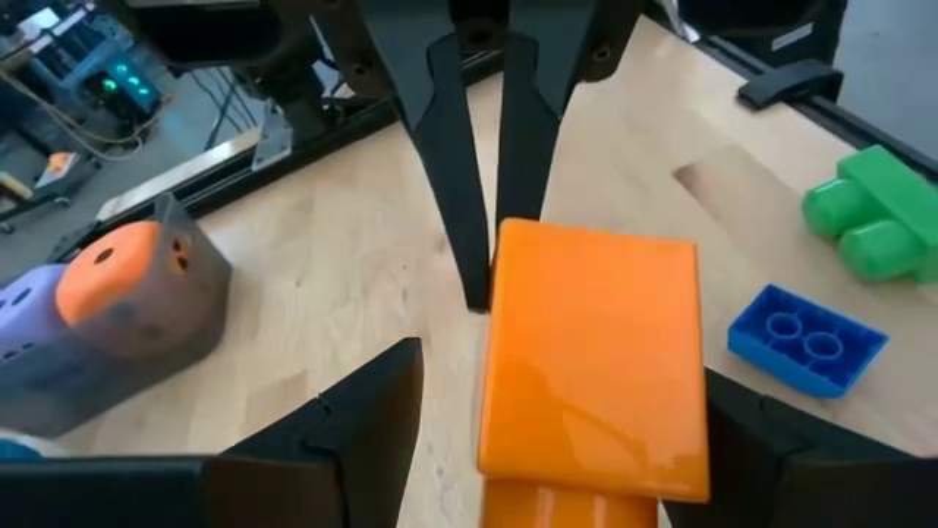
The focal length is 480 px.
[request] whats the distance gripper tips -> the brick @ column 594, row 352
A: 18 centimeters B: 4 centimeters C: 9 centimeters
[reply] B
